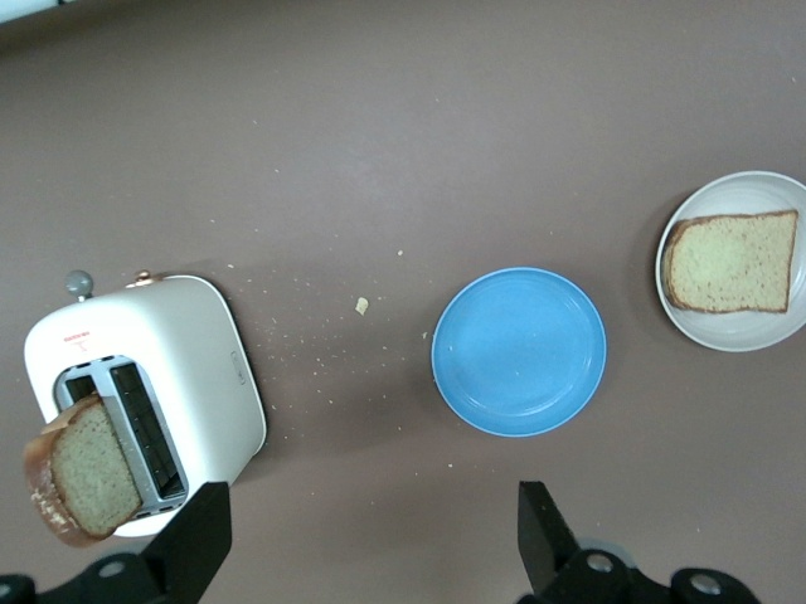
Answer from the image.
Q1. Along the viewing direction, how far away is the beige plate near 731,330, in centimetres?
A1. 56.2 cm

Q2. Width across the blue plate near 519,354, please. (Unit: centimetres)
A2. 20.0 cm

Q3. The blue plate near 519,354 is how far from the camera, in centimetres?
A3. 57.5 cm

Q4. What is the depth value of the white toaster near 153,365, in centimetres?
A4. 41.7 cm

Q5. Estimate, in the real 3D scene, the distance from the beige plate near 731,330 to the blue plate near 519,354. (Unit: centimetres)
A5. 24.6 cm

